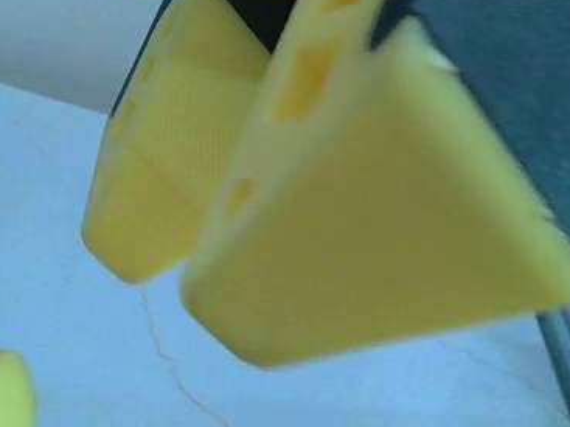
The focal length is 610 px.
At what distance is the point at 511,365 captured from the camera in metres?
0.47

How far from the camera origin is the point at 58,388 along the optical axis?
35.9cm

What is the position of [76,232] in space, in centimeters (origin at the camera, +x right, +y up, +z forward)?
(-15.4, -1.3, 46.6)

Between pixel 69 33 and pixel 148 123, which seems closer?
pixel 148 123

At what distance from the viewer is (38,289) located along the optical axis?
1.354 feet

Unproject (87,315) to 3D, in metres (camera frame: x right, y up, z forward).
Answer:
(-0.125, -0.064, 0.405)

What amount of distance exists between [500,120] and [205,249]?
3.4cm

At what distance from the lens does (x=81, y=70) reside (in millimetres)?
652

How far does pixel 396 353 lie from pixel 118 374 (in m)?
0.19

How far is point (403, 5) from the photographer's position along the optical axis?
0.172 feet

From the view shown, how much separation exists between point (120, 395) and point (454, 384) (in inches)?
8.84

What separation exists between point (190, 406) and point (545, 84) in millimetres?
346

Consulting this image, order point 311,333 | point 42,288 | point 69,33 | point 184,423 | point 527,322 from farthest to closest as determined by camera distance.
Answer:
1. point 69,33
2. point 527,322
3. point 42,288
4. point 184,423
5. point 311,333

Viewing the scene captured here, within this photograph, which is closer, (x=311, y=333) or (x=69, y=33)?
(x=311, y=333)

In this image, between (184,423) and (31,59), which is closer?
(184,423)

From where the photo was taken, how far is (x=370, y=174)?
0.181 ft

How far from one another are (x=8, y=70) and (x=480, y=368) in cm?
55.6

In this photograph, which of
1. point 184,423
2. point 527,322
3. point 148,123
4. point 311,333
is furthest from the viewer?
point 527,322

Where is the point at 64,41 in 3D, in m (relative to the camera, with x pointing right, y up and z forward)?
(-0.230, 0.181, 0.638)

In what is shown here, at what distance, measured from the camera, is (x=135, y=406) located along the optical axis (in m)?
0.36

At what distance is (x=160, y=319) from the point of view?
419 millimetres

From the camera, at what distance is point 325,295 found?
0.06 metres
